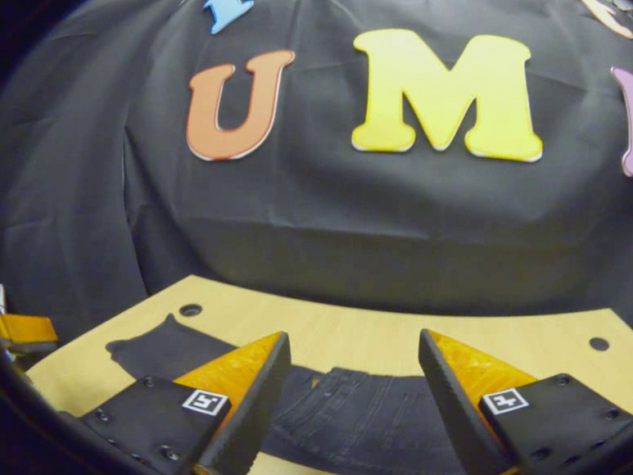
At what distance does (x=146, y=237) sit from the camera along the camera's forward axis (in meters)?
0.648

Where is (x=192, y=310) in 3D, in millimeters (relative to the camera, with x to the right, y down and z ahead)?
(-306, 201, 568)

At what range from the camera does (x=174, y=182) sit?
2.015 ft

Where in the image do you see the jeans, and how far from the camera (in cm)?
(362, 423), 25.2 cm

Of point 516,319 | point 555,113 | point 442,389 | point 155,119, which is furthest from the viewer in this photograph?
point 155,119

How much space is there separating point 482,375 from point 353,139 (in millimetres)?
464

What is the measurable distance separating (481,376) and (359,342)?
1.269 ft

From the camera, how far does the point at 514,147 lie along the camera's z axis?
335 mm

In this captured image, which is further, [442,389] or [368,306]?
[368,306]

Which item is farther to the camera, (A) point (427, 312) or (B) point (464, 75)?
(A) point (427, 312)

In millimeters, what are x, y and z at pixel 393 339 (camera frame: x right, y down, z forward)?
(134, 212, 429)

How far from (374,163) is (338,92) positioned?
0.594ft

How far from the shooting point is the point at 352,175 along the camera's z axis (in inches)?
18.62

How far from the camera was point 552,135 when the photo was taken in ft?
0.966

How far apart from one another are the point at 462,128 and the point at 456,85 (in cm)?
9.7

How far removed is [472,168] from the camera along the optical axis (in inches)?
15.00

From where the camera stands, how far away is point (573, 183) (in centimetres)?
30.1

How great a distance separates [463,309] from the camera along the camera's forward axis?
49.2 centimetres
